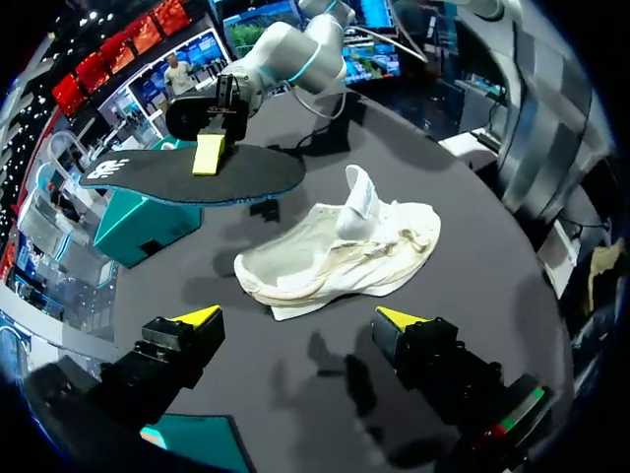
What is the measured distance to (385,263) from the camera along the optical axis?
242 millimetres

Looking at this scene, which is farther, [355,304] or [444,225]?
[444,225]

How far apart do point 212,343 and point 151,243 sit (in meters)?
0.461

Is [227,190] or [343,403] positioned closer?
[227,190]

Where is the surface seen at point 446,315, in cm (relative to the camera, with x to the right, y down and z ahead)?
(19.5, 11.3, 23.1)

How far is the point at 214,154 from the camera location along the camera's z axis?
0.158 meters

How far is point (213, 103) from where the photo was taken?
19.0cm

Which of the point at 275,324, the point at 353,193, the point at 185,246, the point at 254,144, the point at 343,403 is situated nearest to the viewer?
the point at 353,193

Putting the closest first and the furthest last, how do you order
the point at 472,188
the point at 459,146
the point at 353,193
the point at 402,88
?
the point at 353,193, the point at 472,188, the point at 459,146, the point at 402,88

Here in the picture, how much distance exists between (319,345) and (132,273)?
1.735 feet

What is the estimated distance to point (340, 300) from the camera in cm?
28.5

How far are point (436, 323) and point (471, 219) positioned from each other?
33.2cm

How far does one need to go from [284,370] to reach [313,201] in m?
0.295

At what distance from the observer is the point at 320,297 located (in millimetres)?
243

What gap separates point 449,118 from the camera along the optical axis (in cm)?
158.0

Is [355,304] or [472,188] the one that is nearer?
[355,304]

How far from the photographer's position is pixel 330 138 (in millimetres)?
496

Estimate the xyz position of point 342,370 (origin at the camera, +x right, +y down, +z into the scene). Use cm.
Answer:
(4.4, 17.7, 23.2)

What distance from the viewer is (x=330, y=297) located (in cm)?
27.0

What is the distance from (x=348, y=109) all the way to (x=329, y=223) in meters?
0.509

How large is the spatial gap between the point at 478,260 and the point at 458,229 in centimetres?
6.7

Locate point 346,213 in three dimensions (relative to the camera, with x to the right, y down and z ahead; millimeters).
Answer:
(32, -19, 174)

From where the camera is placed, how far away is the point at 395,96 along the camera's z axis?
2001 millimetres
